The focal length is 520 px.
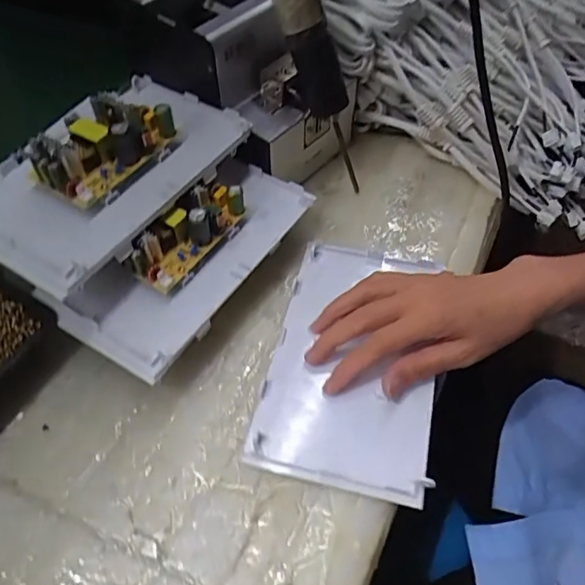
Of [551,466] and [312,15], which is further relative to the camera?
[551,466]

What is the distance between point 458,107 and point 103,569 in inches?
17.42

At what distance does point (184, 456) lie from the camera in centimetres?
35.2

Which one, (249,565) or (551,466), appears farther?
(551,466)

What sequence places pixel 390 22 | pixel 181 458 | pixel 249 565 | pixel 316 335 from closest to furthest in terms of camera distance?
pixel 249 565
pixel 181 458
pixel 316 335
pixel 390 22

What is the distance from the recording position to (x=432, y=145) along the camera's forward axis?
504 mm

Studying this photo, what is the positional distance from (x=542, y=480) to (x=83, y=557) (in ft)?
1.252

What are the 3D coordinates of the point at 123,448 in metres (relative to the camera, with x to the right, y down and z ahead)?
(-0.115, 0.107, 0.355)

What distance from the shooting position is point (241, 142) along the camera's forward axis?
1.364ft

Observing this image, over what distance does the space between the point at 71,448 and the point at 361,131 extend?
0.392 m

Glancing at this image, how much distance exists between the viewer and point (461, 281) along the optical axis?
0.386 meters

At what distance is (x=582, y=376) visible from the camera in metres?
0.740

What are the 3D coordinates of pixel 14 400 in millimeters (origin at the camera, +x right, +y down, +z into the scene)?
(-194, 76, 362)

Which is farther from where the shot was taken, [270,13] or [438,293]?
[270,13]

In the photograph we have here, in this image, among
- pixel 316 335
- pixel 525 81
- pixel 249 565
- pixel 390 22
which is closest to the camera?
pixel 249 565

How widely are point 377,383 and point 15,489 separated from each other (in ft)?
0.830

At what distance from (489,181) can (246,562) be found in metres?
0.397

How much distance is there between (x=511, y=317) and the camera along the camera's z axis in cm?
35.9

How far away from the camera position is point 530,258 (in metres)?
0.402

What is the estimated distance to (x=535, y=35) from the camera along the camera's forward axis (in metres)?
0.504

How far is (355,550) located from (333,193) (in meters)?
0.306

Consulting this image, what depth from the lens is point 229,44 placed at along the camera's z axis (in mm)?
408

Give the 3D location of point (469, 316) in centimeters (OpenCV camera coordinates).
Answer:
(12.0, 1.7, 35.2)
